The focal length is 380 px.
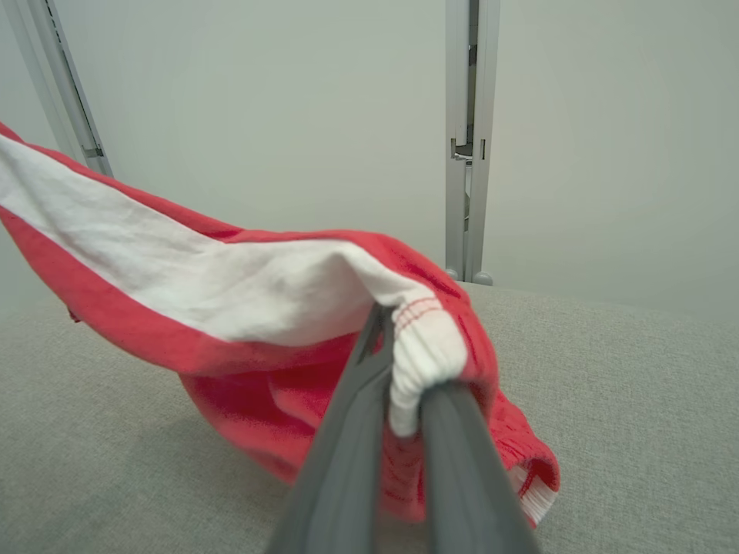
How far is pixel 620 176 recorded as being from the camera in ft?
1.96

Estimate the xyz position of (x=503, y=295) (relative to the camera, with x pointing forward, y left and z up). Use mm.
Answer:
(447, -160, -22)

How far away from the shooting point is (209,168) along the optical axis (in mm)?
828

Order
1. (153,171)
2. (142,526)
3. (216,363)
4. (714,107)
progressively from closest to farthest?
1. (216,363)
2. (142,526)
3. (714,107)
4. (153,171)

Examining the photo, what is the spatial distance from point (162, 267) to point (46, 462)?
0.813ft

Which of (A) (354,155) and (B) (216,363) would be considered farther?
(A) (354,155)

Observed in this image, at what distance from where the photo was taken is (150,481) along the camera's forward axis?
269 mm

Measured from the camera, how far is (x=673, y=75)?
1.686 feet

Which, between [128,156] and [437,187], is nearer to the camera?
[437,187]

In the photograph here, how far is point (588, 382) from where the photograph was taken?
0.30 meters

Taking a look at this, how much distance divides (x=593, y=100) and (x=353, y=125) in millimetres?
402

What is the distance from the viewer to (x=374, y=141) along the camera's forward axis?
2.342ft

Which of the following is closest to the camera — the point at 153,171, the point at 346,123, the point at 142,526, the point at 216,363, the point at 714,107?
the point at 216,363

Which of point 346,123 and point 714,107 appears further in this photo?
point 346,123

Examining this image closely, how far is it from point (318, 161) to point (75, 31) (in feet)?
1.77

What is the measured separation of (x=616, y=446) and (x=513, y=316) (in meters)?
0.17

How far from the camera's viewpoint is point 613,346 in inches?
13.45

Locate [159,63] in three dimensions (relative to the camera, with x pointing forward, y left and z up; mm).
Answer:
(738, 400, 409)

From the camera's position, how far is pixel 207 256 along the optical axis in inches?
6.35

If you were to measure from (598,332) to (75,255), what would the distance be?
410 mm

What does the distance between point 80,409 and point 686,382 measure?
1.673 feet

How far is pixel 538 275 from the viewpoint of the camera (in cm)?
72.7

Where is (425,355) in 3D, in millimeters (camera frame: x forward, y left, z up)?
(76, -11, -16)
